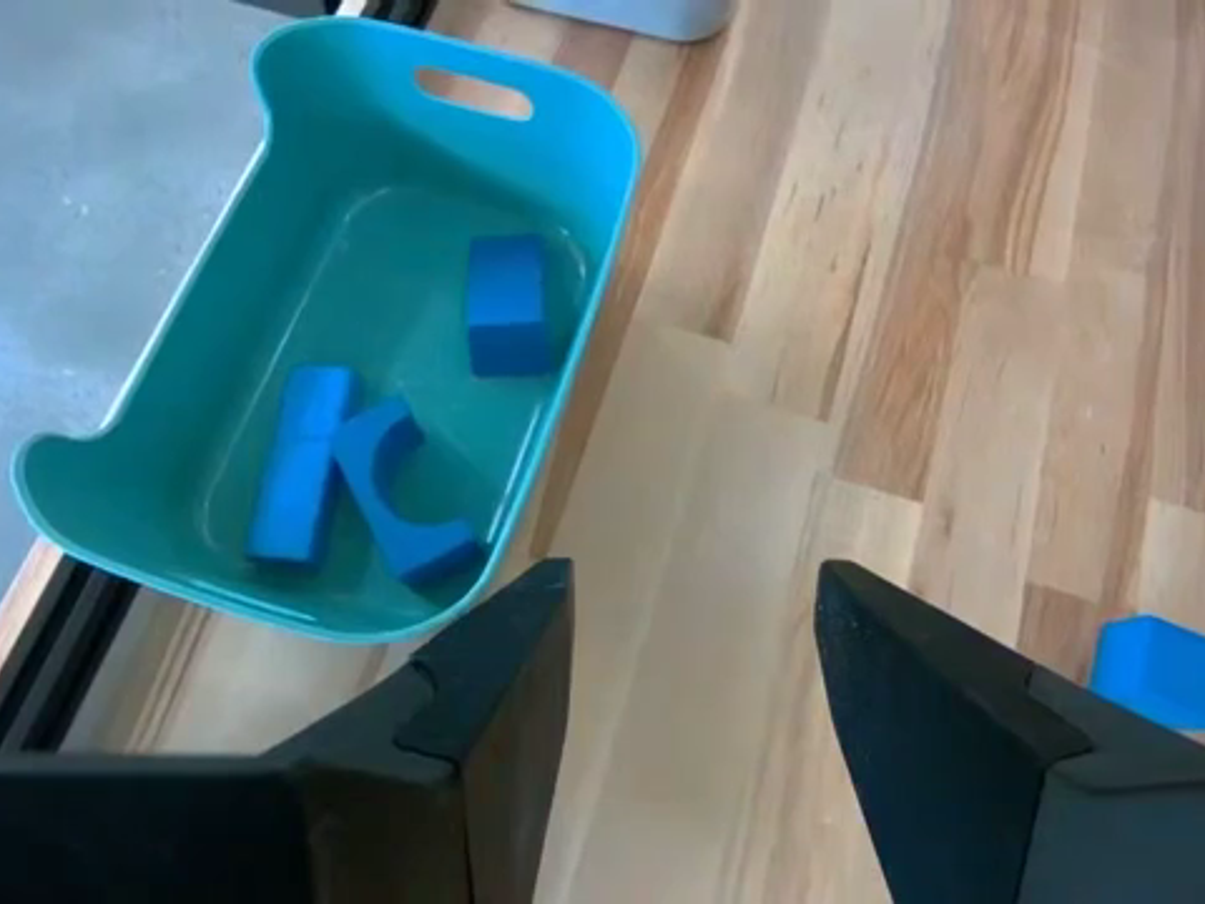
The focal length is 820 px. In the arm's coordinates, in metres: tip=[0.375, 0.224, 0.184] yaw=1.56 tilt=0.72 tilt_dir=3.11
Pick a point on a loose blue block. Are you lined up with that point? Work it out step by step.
Loose blue block: pixel (1158, 671)
Where the gripper would land if lowered vertically: (660, 710)
Offset right in the image ≈ 0.167 m
Offset up in the image ≈ 0.010 m
Image right, in the arm's axes = (cos(yaw), sin(yaw)) = (cos(1.56), sin(1.56)) = (0.011, 1.000)
Image up, in the arm's axes = (-sin(yaw), cos(yaw)) = (-1.000, 0.011)
Move = offset right * image right + offset up * image up = 0.167 * (0.011, 1.000) + 0.010 * (-1.000, 0.011) = (-0.008, 0.167) m
Goal = tip + move = (0.375, 0.224) + (-0.008, 0.167) = (0.367, 0.391) m
Length of the move = sqrt((-0.008)^2 + 0.167^2) = 0.167 m
Lined up (within 0.02 m)? 0.167 >= 0.02, so no
